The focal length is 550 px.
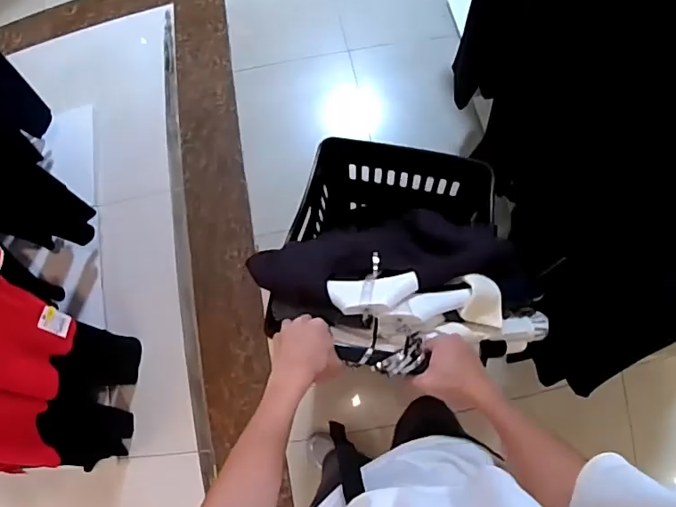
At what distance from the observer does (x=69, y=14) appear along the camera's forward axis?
1812 mm

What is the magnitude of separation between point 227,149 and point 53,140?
0.635m

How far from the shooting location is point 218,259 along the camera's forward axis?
1.571 meters

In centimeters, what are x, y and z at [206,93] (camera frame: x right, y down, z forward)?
(-42.8, -53.0, 171.6)

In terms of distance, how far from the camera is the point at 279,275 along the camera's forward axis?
0.841 metres

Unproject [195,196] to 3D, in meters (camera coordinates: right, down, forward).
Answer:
(-0.427, -0.173, 1.610)

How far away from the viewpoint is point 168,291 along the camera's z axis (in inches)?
59.72

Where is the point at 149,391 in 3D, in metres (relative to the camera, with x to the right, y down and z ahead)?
(-0.528, 0.395, 1.451)

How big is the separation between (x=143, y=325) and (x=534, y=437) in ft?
4.106

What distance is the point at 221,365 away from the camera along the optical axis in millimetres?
1487

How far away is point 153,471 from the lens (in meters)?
1.380

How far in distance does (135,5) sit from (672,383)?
2272 millimetres

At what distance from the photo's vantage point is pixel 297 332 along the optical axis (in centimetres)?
65.7

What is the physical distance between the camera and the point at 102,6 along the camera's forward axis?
180.2 cm

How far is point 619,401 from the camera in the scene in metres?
1.399

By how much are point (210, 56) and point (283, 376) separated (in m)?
1.459

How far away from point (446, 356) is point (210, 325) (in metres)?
0.995
